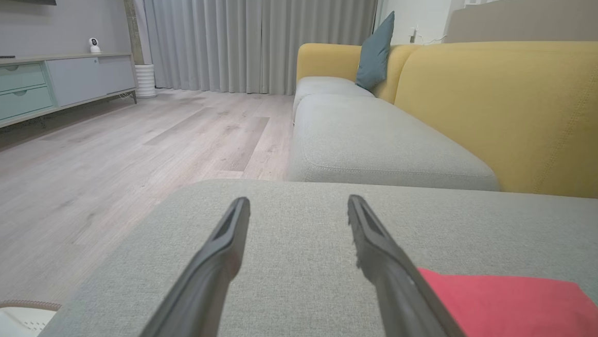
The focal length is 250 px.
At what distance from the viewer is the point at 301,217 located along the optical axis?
368 millimetres

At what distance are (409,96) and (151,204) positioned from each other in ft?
4.54

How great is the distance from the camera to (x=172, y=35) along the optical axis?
3.42 metres

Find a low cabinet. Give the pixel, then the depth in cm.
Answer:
(44, 84), 165.0 cm

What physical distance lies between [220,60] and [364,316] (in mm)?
3866

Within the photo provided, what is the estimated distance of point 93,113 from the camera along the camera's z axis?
226.1 centimetres

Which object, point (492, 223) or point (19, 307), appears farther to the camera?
point (19, 307)

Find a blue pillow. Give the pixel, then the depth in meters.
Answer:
(375, 52), 1.796 meters

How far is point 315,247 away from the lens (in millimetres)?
308

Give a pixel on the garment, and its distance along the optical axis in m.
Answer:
[513, 315], 0.197 m

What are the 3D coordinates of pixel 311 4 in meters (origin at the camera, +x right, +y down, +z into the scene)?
(0.162, -2.103, 3.298)

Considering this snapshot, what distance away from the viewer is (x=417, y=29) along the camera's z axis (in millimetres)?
2058

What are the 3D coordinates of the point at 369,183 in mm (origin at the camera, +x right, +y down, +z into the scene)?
(181, 38, 645)

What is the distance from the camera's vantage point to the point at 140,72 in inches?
110.75

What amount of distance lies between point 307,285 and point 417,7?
2522 mm

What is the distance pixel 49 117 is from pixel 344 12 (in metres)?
3.40

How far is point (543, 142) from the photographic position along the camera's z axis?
601mm

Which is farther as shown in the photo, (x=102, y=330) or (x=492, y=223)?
(x=492, y=223)

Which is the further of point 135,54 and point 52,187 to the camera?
point 135,54

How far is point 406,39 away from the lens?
7.409 feet
